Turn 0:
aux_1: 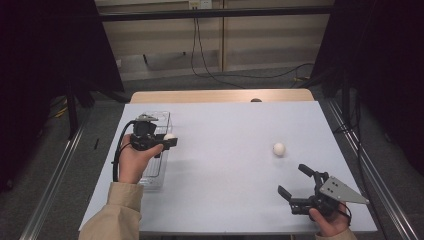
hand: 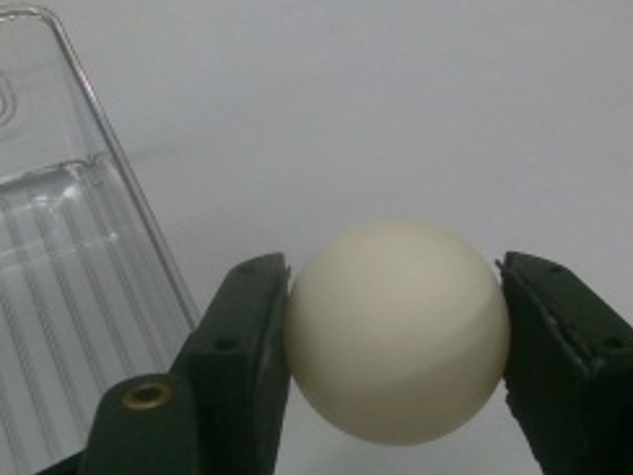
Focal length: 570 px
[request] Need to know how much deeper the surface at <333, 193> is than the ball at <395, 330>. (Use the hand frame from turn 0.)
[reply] 0.168 meters
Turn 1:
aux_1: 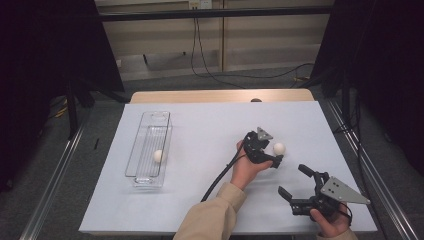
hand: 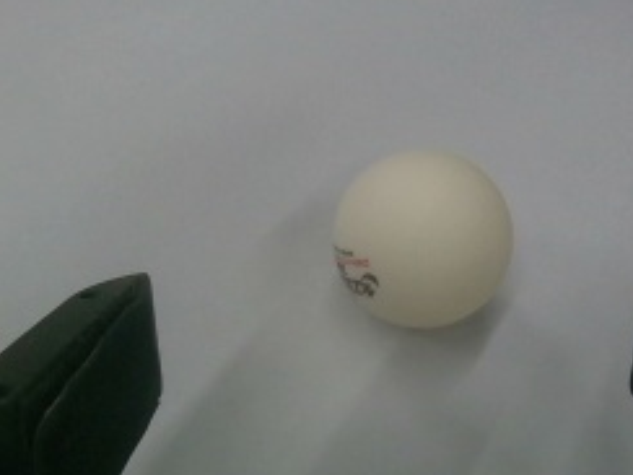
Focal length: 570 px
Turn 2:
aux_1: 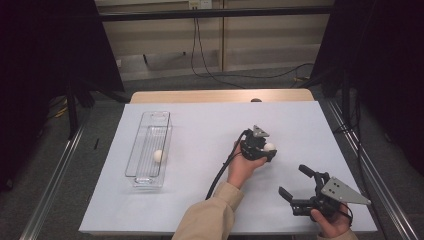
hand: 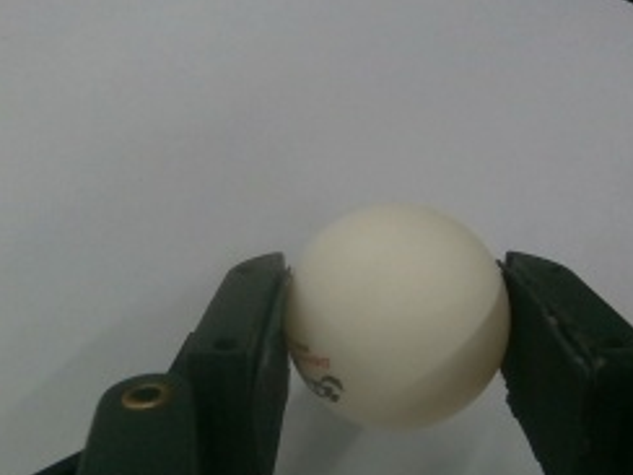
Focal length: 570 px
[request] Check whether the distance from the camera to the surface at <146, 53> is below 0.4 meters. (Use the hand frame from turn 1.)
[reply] yes
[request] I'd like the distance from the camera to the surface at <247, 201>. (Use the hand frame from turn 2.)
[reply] 0.166 meters
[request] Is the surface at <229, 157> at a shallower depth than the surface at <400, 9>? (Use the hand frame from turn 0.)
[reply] yes
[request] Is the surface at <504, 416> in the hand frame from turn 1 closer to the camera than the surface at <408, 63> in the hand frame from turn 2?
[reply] yes
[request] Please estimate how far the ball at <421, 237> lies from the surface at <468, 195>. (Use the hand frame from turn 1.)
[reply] 0.013 meters
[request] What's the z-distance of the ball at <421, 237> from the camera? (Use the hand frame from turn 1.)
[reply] 0.112 meters
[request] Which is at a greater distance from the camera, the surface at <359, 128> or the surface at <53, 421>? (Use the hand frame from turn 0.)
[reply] the surface at <359, 128>
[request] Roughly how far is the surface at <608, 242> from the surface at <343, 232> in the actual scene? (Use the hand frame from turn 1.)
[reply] 0.089 meters
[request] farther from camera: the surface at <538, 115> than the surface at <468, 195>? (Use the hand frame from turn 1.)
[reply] yes
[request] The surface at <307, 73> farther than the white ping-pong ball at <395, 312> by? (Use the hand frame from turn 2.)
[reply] 0.134 meters
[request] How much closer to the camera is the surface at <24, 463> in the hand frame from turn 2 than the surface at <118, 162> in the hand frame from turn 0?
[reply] 0.132 meters
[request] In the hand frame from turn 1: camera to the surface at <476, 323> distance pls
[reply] 0.139 meters
